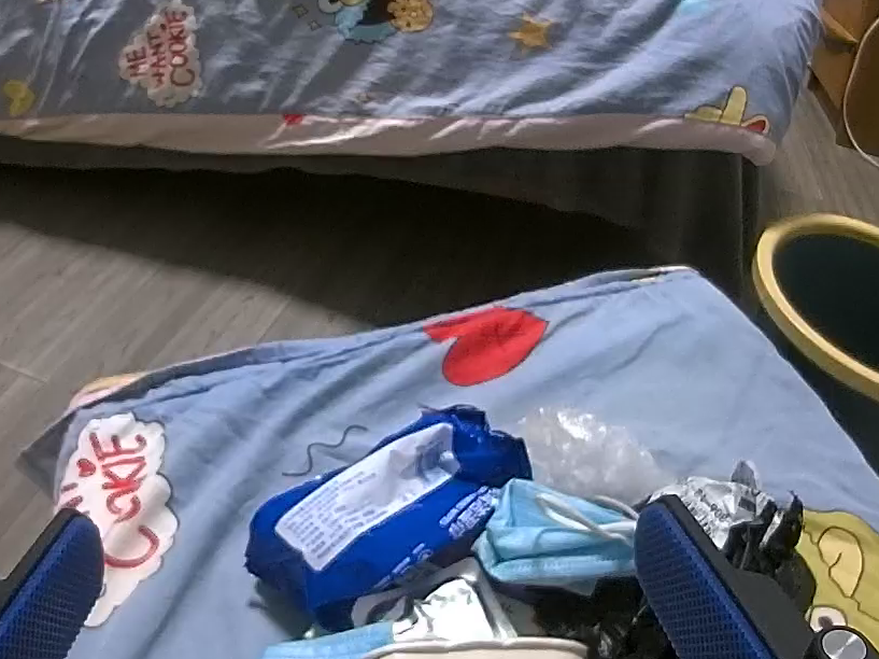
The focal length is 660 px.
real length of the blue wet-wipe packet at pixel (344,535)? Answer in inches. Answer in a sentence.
That's around 5.8 inches.
